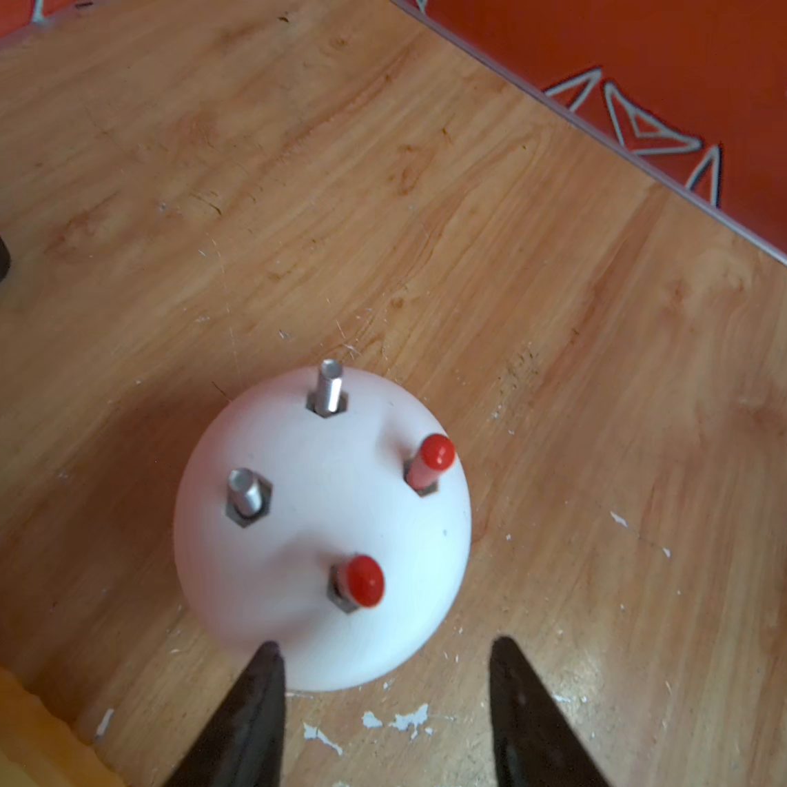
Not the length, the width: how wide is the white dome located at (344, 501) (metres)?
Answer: 0.100 metres
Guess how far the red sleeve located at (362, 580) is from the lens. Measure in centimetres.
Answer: 11.7 centimetres
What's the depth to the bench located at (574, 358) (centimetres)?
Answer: 32.9 centimetres
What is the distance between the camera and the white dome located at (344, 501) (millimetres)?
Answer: 146 millimetres
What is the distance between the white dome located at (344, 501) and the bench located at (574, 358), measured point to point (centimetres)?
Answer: 24.2 centimetres
